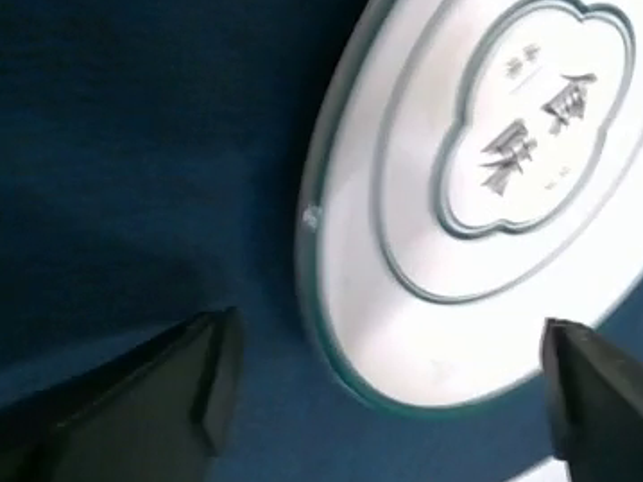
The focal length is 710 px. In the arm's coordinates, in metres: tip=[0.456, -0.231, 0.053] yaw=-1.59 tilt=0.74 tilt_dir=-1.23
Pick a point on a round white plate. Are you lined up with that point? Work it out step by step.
Round white plate: at (532, 104)
Where the gripper would land if lowered vertically: (327, 281)
Error right in the picture ~ 0.073 m
Error up in the picture ~ 0.020 m
Picture right, in the arm's axes = (cos(yaw), sin(yaw)) = (cos(-1.59), sin(-1.59)) = (-0.019, -1.000)
Picture up, in the arm's axes = (-sin(yaw), cos(yaw)) = (1.000, -0.019)
Move = error right * picture right + error up * picture up = 0.073 * (-0.019, -1.000) + 0.020 * (1.000, -0.019) = (0.019, -0.073) m
New position = tip + move = (0.456, -0.231) + (0.019, -0.073) = (0.475, -0.304) m
Distance to move = sqrt(0.019**2 + (-0.073)**2) = 0.075 m
Lined up (within 0.02 m)? 0.075 >= 0.02, so no
